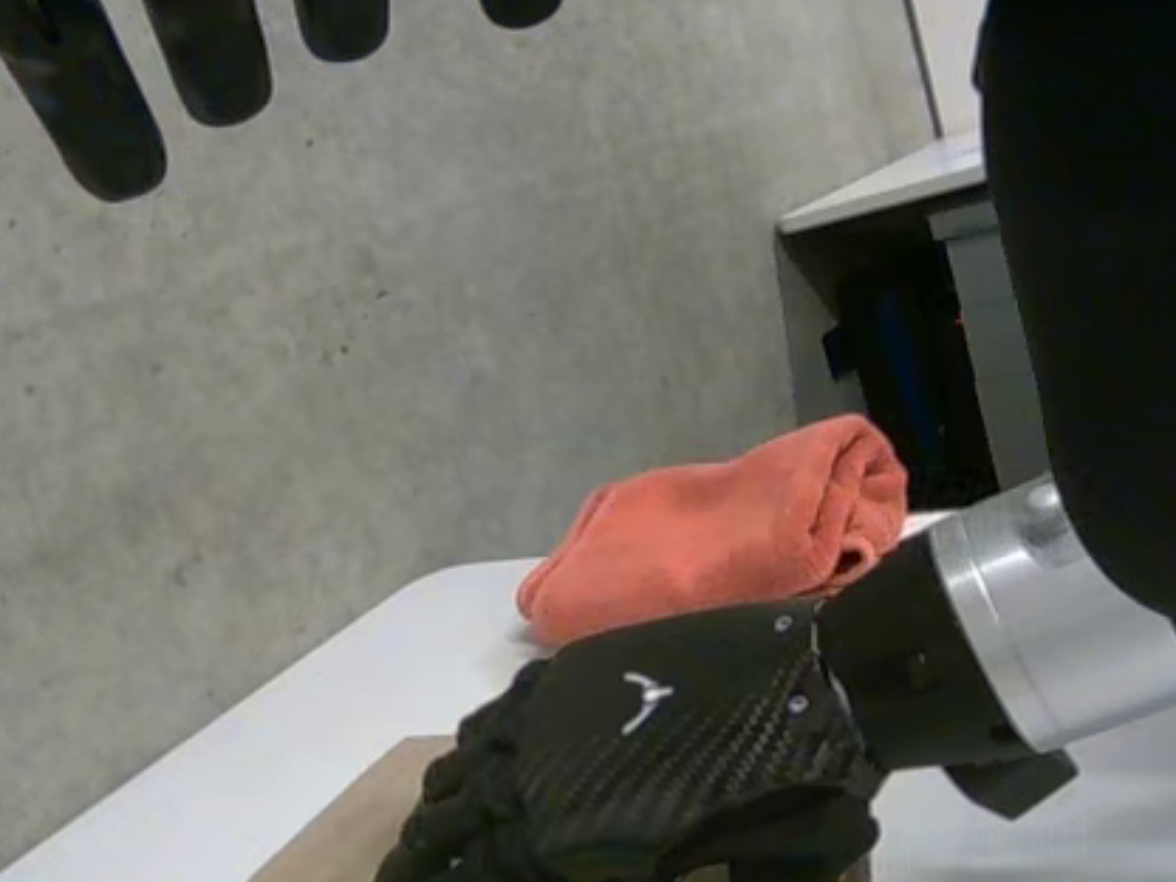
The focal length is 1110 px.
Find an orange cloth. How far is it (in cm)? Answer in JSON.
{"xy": [795, 518], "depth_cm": 60.5}
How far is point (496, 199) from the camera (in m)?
1.160
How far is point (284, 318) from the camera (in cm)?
90.3
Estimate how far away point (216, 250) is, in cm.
85.6
